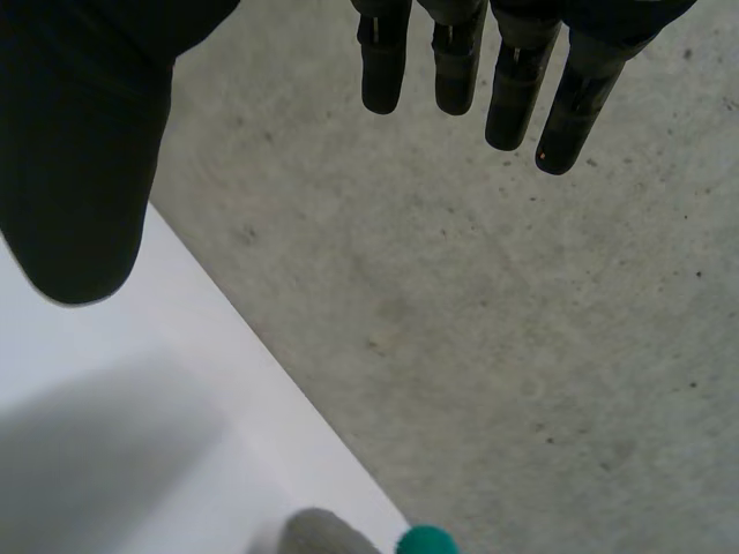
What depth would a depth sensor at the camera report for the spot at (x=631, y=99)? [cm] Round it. 51 centimeters
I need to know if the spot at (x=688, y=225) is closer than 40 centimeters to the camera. no
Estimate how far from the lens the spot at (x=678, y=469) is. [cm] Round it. 55 centimeters
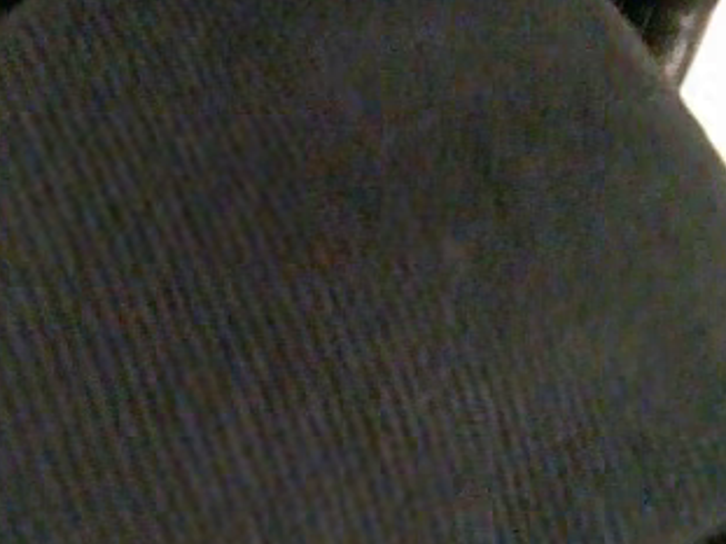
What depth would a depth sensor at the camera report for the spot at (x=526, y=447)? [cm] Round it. 6 centimeters
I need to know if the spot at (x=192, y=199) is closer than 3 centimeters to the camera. no
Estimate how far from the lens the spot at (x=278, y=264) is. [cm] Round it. 6 centimeters
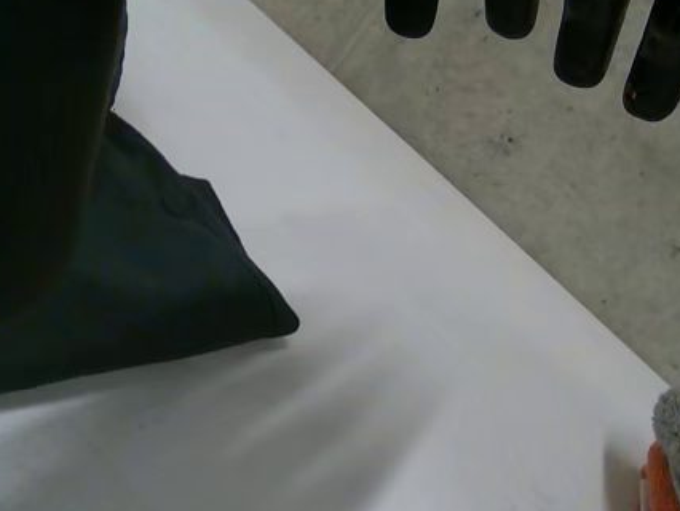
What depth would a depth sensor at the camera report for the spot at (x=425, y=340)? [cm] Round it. 36 centimeters
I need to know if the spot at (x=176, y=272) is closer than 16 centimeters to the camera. no
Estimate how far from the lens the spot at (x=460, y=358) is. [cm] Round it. 37 centimeters
